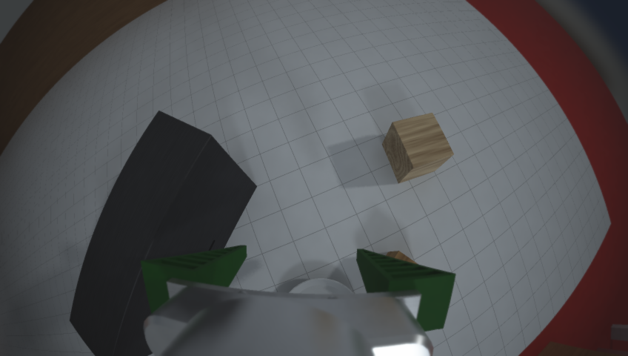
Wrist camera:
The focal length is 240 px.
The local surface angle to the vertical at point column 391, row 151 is 0°.
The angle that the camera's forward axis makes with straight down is 19°.
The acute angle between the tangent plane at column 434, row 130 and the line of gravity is 90°.
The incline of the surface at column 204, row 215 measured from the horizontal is 90°.
